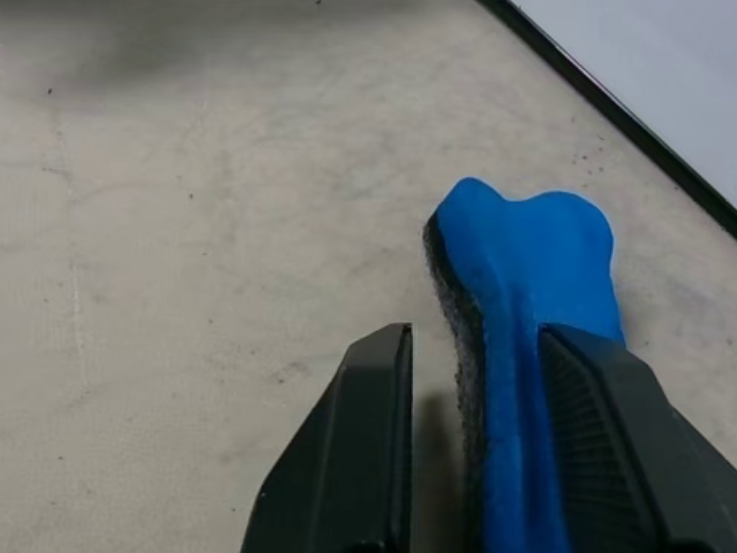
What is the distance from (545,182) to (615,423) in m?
0.093

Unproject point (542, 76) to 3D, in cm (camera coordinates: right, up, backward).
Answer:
(4.9, 5.6, -17.6)

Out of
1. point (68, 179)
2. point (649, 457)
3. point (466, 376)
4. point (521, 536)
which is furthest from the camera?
point (68, 179)

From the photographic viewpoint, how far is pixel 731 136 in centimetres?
13.7

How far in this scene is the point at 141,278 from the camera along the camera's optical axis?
129 millimetres

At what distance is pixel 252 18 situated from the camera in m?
0.183

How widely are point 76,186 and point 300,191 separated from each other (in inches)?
1.90

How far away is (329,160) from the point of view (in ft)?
0.501

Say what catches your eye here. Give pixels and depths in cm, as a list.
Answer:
- blue eraser [521, 295]: 10.9 cm

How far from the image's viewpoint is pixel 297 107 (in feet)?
0.533

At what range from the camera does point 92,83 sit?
16.1 cm

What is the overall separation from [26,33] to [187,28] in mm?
41

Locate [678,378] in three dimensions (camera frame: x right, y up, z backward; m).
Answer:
(0.062, -0.020, -0.123)

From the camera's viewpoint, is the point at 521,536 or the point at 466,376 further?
the point at 466,376

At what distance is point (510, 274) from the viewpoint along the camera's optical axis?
0.111m

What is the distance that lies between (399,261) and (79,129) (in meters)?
0.081

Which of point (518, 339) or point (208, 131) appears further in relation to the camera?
point (208, 131)

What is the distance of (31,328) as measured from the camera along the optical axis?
121 millimetres
